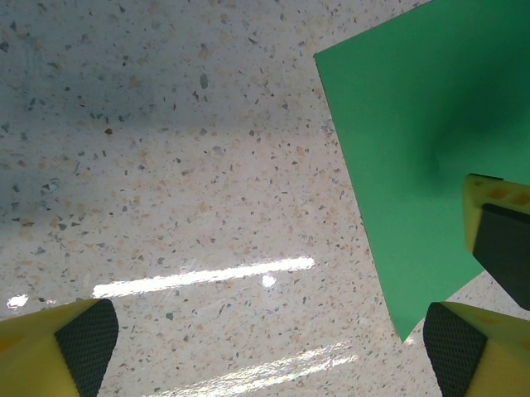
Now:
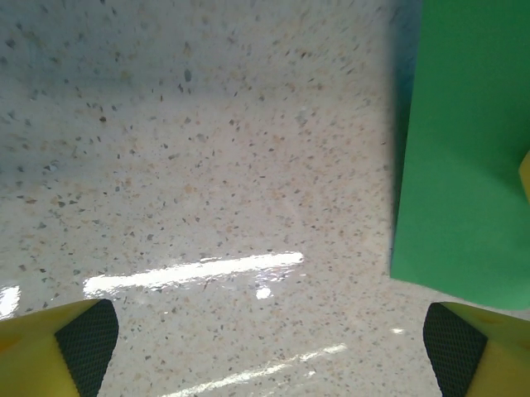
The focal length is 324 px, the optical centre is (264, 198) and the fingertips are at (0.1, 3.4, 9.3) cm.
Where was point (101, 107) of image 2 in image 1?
[107, 118]
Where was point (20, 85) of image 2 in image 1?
[14, 94]
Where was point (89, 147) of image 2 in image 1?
[94, 163]
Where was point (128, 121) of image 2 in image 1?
[137, 133]
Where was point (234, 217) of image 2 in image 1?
[253, 237]
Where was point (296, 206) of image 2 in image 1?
[320, 223]
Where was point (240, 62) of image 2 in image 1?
[262, 65]
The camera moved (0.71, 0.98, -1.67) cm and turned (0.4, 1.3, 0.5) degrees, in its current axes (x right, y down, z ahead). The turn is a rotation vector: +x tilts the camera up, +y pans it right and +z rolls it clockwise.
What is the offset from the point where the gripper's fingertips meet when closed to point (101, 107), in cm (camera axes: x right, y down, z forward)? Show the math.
Same point in image 1: (107, 118)
Lens distortion: small
Without the rotation = (107, 118) rotated by (-0.4, -1.3, -0.5) degrees = (97, 121)
Parallax in y = 121 - 107 = 14 px
Pixels from centre = 121 - 198 = -77 px
Depth = (focal length * move down - pixels from centre * move ahead) / parallax = (324 * 0.98 - (-77) * (-1.67)) / 14 = (317.52 - 128.59) / 14 = 188.93 / 14 = 13.5 cm
Right of the camera = (x - centre x) * depth / focal length = (101 - 264) * 13.5 / 324 = -6.8 cm
Down from the camera = (y - centre y) * depth / focal length = (107 - 198) * 13.5 / 324 = -3.8 cm
From the fingertips = (right, down, depth) - fingertips = (-6.8, -3.8, 13.5) - (0.1, 3.4, 9.3) = (-6.9, -7.2, 4.2) cm
Between the fingers? no
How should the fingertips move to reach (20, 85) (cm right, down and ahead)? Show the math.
Same point in image 1: (14, 94)
Lens distortion: small
Without the rotation = (14, 94) rotated by (-0.4, -1.3, -0.5) degrees = (2, 97)
Parallax in x = 2 - 20 = -18 px
Pixels from centre = 2 - 264 = -262 px
Depth = (focal length * move right - pixels from centre * move ahead) / parallax = (324 * 0.71 - (-262) * (-1.67)) / (-18) = (230.04 - 437.54) / (-18) = -207.5 / (-18) = 11.5 cm
Right of the camera ~ -8.8 cm
Down from the camera ~ -4.1 cm
From the fingertips = (right, down, depth) - fingertips = (-8.8, -4.1, 11.5) - (0.1, 3.4, 9.3) = (-8.9, -7.5, 2.2) cm
Between the fingers? no
